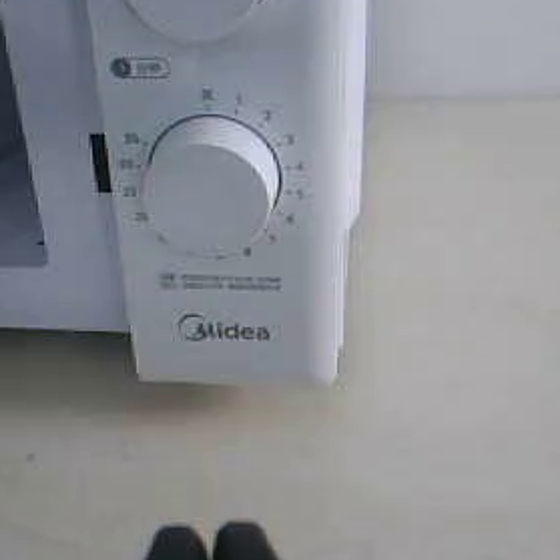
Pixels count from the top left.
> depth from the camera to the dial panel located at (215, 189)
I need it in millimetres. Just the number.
323
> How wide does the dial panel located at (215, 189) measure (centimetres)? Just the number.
4.4
